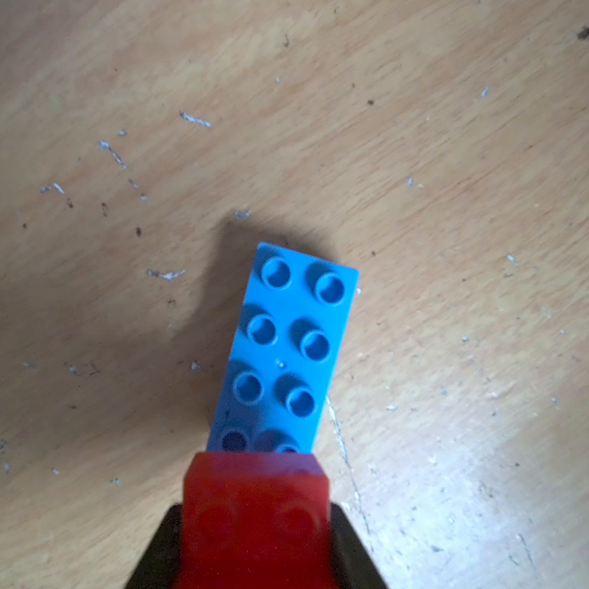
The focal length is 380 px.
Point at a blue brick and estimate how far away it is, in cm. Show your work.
Location: (300, 291)
Edges: (232, 345), (332, 372)
Apparent size = sqrt((332 - 232)^2 + (372 - 345)^2) = 104 px
True size: about 3.0 cm
Depth = focal length * true size / apparent size = 380 * 3.0 / 104 = 11.0 cm
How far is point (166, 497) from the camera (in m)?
0.136
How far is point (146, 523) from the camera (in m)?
0.136
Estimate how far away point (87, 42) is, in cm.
12.9
